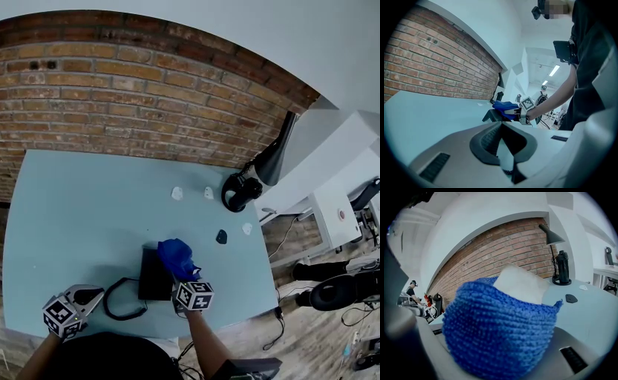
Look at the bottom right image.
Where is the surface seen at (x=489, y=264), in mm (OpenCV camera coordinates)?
(-132, -235, 594)

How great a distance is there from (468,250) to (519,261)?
2.111 ft

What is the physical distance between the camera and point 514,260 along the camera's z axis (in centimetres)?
52.4

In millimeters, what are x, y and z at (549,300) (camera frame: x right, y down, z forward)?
(229, 71, 213)

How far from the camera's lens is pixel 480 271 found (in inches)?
25.20

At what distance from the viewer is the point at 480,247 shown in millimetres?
555

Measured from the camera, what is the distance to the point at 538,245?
42.3 centimetres

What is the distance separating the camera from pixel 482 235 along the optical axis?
0.507m

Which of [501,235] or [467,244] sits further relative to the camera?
[467,244]

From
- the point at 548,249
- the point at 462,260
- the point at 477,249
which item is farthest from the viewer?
the point at 462,260

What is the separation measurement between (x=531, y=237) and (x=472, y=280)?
85.7 cm

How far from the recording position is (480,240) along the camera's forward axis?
52.7 centimetres

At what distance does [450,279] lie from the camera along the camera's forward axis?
2.698 ft

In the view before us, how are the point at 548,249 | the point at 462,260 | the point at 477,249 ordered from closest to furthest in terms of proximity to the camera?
the point at 548,249 < the point at 477,249 < the point at 462,260

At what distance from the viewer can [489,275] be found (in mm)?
630

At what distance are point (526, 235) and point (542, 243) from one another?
0.173 metres

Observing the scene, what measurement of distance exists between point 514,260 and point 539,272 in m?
0.289

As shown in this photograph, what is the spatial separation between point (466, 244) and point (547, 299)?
99.8 cm

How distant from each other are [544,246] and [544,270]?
0.243m

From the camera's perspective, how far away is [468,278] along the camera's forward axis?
709mm

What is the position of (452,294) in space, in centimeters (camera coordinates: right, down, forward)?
(-98.1, 16.7, 92.1)

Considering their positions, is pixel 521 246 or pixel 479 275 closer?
pixel 521 246

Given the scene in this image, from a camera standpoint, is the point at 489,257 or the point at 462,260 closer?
the point at 489,257
